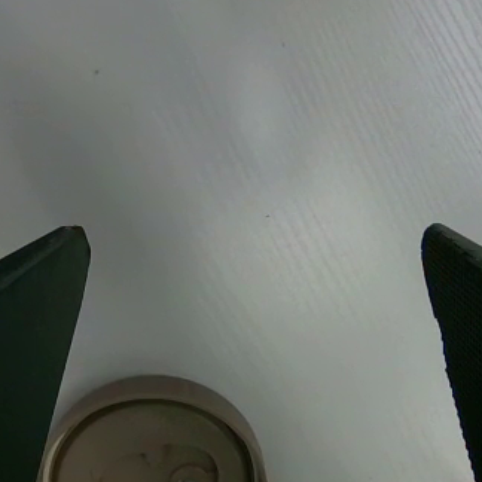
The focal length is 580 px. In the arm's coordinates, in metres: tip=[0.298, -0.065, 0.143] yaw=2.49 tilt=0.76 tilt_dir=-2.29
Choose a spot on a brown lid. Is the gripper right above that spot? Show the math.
Brown lid: pixel (153, 448)
Spot straight below the gripper: (236, 177)
Error right in the picture ≈ -0.042 m
Error up in the picture ≈ -0.135 m
Picture right, in the arm's axes = (cos(yaw), sin(yaw)) = (cos(2.49), sin(2.49)) = (-0.795, 0.606)
Picture up, in the arm's axes = (-sin(yaw), cos(yaw)) = (-0.606, -0.795)
Move = error right × picture right + error up × picture up = -0.042 × (-0.795, 0.606) + (-0.135) × (-0.606, -0.795) = (0.115, 0.082) m
Target = tip + move = (0.298, -0.065) + (0.115, 0.082) = (0.413, 0.017) m
Length of the move = √(0.115² + 0.082²) = 0.141 m
Lined up (within 0.02 m)? 0.141 ≥ 0.02, so no
